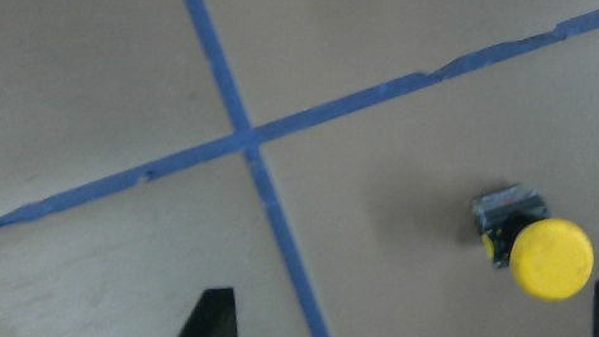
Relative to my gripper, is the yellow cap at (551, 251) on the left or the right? Right
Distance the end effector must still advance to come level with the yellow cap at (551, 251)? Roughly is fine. 0.10 meters
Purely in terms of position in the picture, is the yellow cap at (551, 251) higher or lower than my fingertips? Higher
